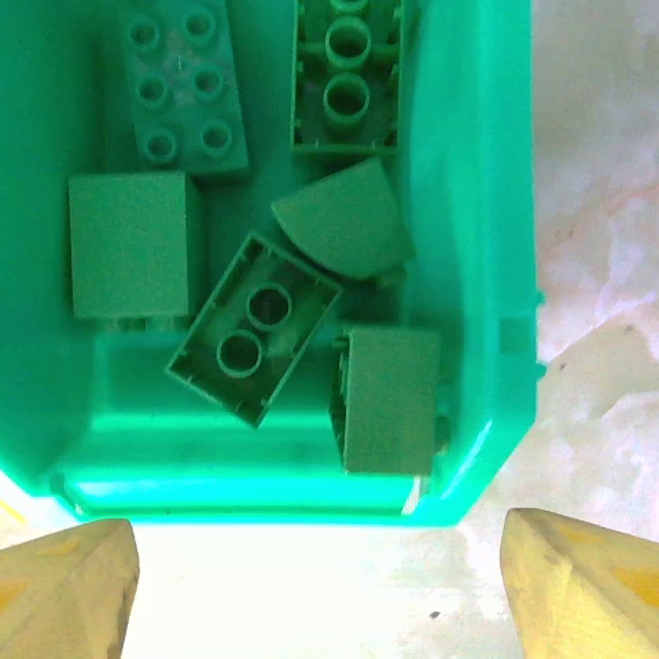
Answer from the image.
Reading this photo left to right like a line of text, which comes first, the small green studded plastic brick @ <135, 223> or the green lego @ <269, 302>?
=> the small green studded plastic brick
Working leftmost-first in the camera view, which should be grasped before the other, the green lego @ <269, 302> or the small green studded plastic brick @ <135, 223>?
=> the small green studded plastic brick
